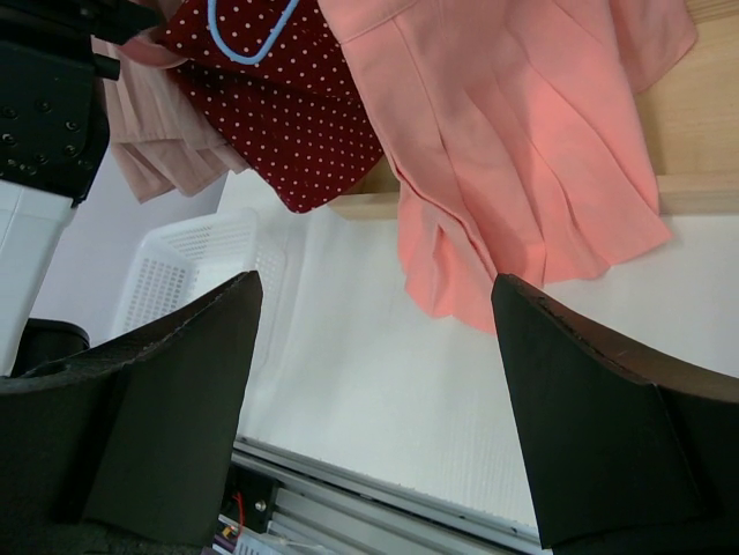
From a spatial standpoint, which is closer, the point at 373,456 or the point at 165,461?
the point at 165,461

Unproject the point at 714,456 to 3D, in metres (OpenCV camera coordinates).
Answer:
(0.044, 0.028, 0.056)

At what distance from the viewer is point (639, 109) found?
534 millimetres

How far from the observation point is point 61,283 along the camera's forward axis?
2.326 ft

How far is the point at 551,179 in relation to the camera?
0.46 metres

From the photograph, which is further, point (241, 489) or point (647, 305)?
point (241, 489)

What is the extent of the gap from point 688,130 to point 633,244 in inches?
6.73

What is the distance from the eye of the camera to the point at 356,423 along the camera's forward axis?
1.809ft

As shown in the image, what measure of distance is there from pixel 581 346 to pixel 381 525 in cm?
48.5

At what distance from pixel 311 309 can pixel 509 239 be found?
340mm

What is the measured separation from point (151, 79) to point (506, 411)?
1.470ft

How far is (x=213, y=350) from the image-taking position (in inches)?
4.22

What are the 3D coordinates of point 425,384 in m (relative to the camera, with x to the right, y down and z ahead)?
(0.050, 0.156, 0.516)

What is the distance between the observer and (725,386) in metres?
0.07

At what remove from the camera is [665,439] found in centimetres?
6.5

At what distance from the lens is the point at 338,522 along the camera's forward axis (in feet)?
1.67

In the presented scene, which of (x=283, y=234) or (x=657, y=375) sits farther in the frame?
(x=283, y=234)

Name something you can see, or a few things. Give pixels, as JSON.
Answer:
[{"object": "skirt", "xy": [520, 150]}]
